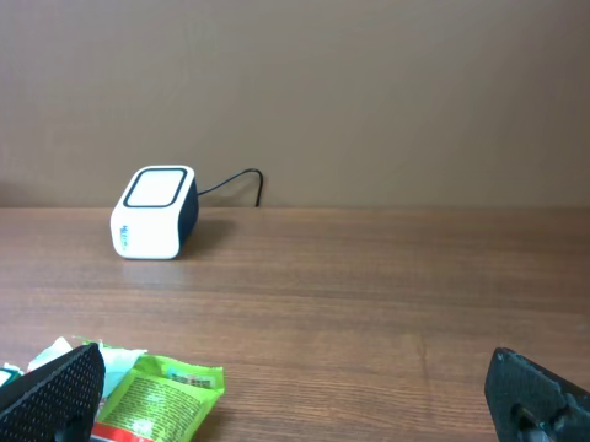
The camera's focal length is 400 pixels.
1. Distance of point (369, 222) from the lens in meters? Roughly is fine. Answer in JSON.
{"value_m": 0.57}
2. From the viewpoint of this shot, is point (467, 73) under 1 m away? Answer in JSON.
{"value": true}
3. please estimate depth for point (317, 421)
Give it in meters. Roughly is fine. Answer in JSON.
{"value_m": 0.29}
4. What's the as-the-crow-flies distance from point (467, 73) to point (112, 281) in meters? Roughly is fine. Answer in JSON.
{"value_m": 0.52}
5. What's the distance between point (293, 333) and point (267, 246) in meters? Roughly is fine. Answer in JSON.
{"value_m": 0.17}
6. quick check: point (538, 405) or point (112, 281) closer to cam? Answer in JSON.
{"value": "point (538, 405)"}
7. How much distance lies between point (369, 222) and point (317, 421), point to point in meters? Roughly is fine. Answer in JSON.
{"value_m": 0.33}
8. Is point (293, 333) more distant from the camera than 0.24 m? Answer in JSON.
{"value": true}
